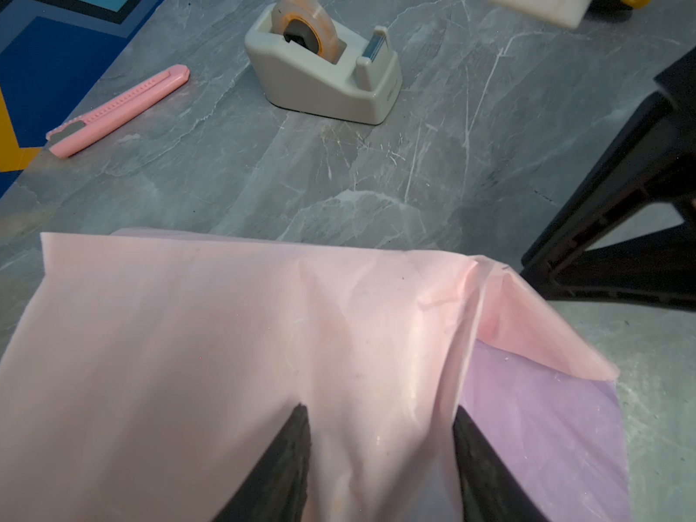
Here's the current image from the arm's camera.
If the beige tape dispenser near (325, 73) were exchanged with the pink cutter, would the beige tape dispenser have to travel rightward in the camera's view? No.
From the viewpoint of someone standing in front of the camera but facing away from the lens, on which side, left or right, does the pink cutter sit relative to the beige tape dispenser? Left.
